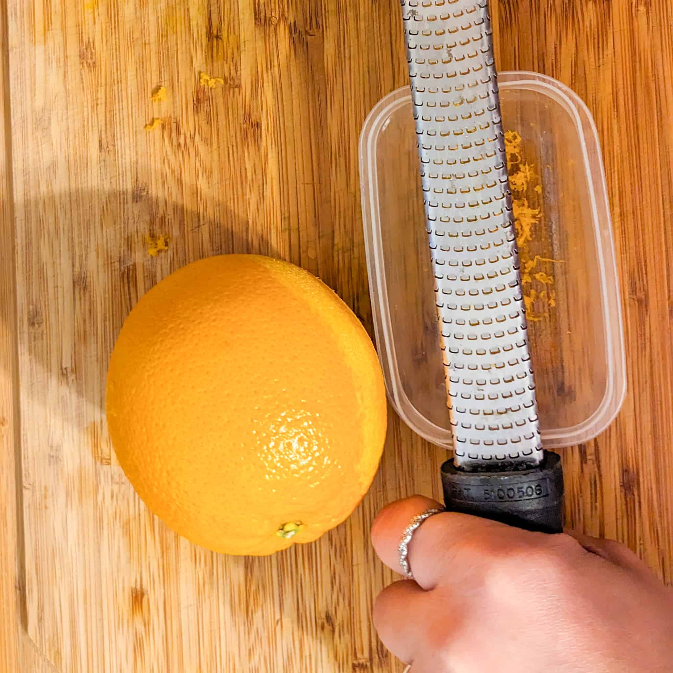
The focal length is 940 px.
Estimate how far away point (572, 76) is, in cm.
30.6
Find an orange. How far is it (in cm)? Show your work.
Position in the image: (245, 404)
Opposite edges: (199, 261), (290, 544)
Size in the image = sqrt((290 - 199)^2 + (544 - 261)^2) = 297 px
True size: about 8.4 cm
Distance = focal length * true size / size in the image = 940 * 8.4 / 297 = 26.6 cm
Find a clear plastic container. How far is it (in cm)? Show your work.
Position in the image: (556, 236)
Opposite edges: (406, 88), (551, 446)
Size in the image = sqrt((551 - 406)^2 + (446 - 88)^2) = 386 px
True size: about 12.6 cm
Distance = focal length * true size / size in the image = 940 * 12.6 / 386 = 30.7 cm
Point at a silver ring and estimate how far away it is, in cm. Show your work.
Position in the image: (410, 536)
Opposite edges: (402, 568), (426, 509)
Size in the image = sqrt((426 - 402)^2 + (568 - 509)^2) = 64 px
True size: about 1.9 cm
Distance = focal length * true size / size in the image = 940 * 1.9 / 64 = 27.9 cm
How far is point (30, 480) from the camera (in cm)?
32.0
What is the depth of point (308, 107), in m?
0.312
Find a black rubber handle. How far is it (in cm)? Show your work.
Position in the image: (510, 494)
Opposite edges: (444, 488), (563, 499)
Size in the image = sqrt((563 - 444)^2 + (499 - 488)^2) = 120 px
True size: about 3.4 cm
Distance = focal length * true size / size in the image = 940 * 3.4 / 120 = 26.6 cm
